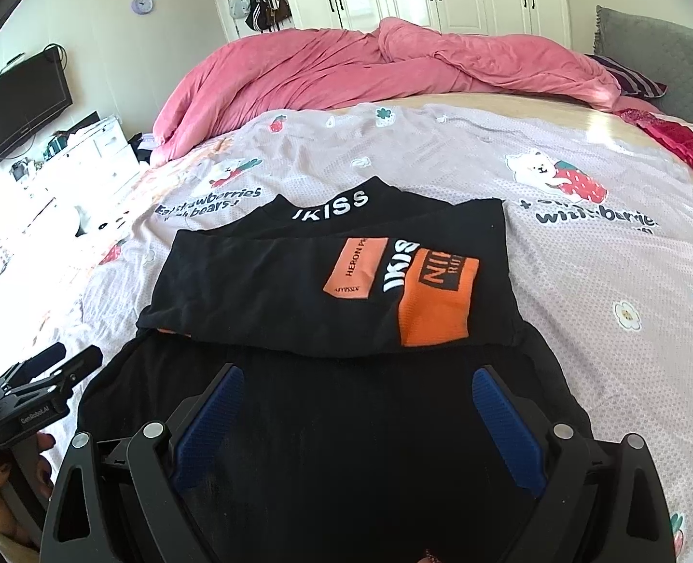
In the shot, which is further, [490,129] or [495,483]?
[490,129]

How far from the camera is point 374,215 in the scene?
31.6 centimetres

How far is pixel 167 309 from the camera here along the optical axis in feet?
0.858

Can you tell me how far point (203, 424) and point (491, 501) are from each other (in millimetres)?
141

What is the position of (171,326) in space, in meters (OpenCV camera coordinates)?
(-0.167, 0.042, 0.244)

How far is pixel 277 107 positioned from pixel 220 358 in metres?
0.911

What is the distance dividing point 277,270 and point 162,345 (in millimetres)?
137

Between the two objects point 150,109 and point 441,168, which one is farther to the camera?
point 150,109

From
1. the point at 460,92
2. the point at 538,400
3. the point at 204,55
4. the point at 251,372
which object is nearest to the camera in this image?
the point at 538,400

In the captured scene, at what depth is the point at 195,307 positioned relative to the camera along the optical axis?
25.3 centimetres

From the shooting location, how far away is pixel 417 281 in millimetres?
219

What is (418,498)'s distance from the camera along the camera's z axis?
123 mm

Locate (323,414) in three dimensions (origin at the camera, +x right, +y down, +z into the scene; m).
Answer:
(-0.015, 0.084, 0.174)

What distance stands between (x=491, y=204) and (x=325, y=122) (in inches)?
19.05

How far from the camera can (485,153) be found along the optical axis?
0.402 metres

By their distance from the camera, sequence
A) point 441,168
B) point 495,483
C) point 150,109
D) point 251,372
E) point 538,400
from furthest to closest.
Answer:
1. point 150,109
2. point 441,168
3. point 251,372
4. point 538,400
5. point 495,483

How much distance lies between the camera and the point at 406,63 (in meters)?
0.781

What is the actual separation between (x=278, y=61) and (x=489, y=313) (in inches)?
40.54

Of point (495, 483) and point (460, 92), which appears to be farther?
point (460, 92)

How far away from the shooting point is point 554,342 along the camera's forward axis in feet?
0.574

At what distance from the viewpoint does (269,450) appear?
0.161 meters

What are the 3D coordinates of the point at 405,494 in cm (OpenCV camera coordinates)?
(3.0, 11.4, 12.7)

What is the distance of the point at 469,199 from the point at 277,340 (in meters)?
0.258
